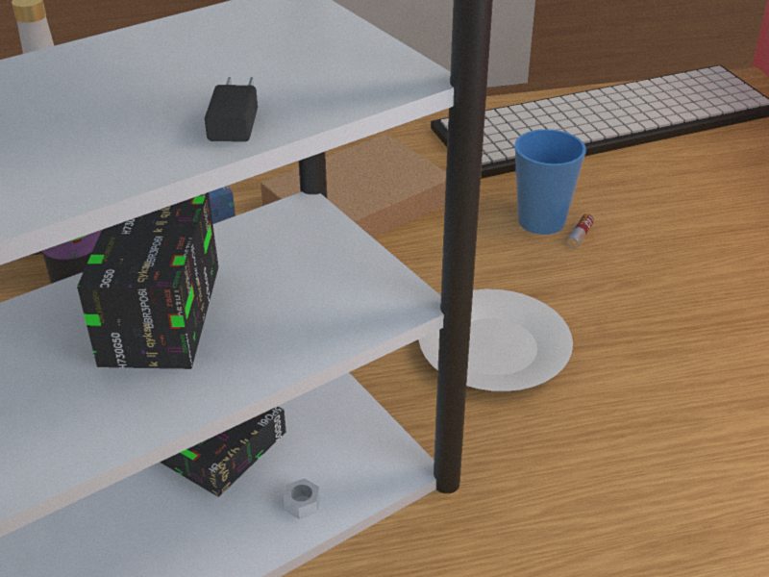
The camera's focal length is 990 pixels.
nearer to lens (the box located at x=373, y=185 / the charger located at x=232, y=112): the charger
the plate located at x=509, y=341 depth: 0.936 metres
the nut located at x=303, y=506 distance to camera: 0.757 metres
the spot at x=249, y=87 distance from lens: 0.546 metres
the spot at x=341, y=187 vs the spot at x=128, y=25 farther: the spot at x=128, y=25
